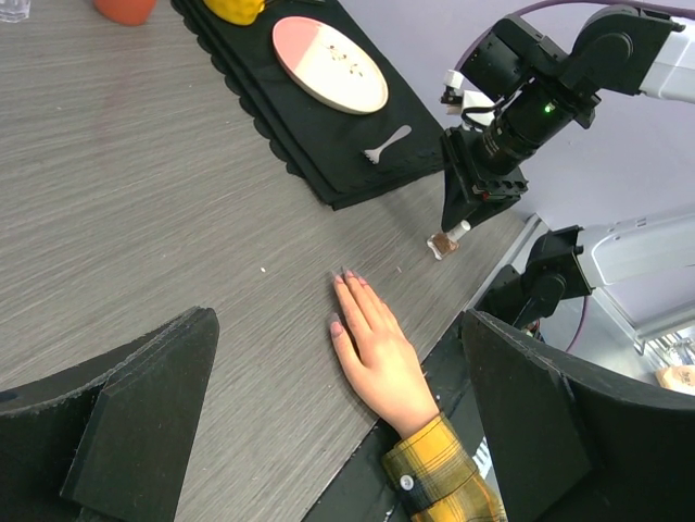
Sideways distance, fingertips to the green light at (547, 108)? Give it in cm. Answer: 19.8 cm to the right
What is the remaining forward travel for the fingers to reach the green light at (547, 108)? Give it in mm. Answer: 293 mm
